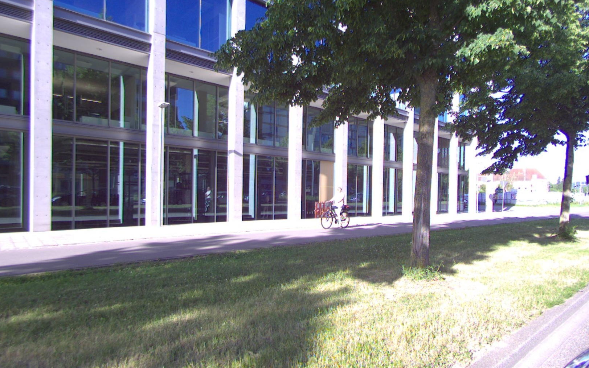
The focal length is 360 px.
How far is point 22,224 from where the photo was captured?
13791 mm

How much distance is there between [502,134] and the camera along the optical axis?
14.8 meters

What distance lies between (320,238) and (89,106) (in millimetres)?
19645

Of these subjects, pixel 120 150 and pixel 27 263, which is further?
pixel 120 150

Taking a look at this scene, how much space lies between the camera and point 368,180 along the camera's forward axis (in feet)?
95.0

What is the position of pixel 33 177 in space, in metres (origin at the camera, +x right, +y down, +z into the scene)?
(-8.27, -0.21, 11.13)

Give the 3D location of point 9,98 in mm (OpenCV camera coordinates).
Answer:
(-9982, -2894, 12356)

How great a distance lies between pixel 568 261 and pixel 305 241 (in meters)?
6.34

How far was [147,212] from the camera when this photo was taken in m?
13.9

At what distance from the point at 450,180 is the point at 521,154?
21414 mm

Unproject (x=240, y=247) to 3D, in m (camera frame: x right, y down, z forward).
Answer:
(-1.43, 1.63, 9.47)

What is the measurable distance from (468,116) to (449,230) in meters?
4.38

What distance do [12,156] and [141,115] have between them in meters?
4.87

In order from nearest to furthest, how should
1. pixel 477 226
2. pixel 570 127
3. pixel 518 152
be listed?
pixel 570 127, pixel 518 152, pixel 477 226

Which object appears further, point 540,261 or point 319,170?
point 319,170

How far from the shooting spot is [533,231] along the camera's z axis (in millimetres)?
15010

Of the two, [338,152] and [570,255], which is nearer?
[570,255]

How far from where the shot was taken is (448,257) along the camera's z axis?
27.4 ft

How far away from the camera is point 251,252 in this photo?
905cm

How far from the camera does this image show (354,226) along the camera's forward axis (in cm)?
1590

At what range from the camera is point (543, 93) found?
38.5 feet

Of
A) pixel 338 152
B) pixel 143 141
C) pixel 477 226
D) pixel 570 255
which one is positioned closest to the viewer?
pixel 570 255

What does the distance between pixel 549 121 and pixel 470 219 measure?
371 inches
